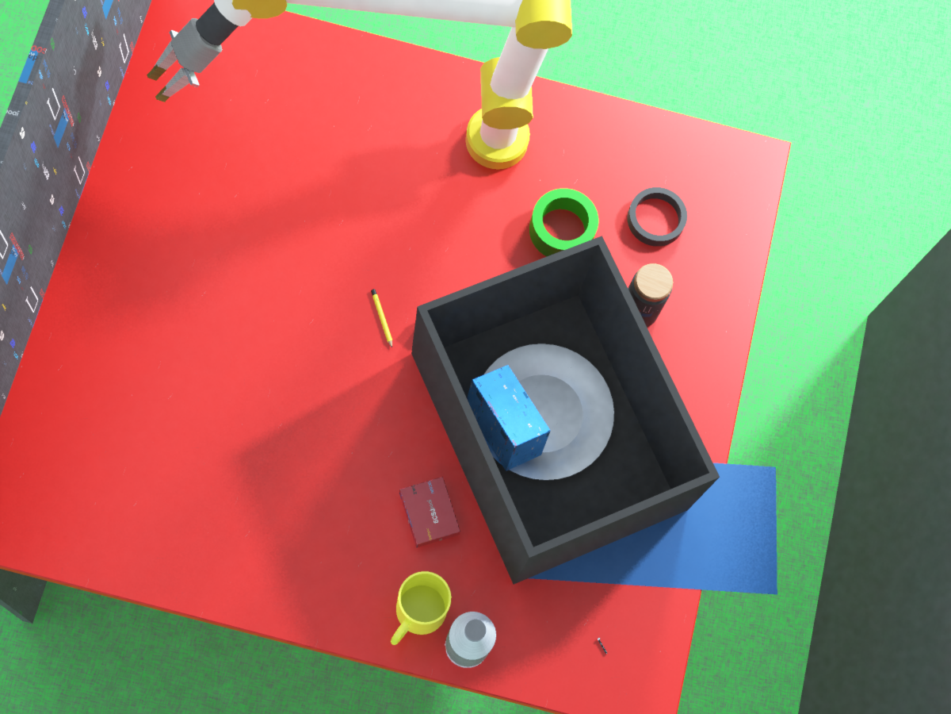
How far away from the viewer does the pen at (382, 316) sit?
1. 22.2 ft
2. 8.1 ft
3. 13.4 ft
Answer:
2
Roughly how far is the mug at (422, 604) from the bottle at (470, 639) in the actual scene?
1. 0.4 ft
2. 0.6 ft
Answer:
2
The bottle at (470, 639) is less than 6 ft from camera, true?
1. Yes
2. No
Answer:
2
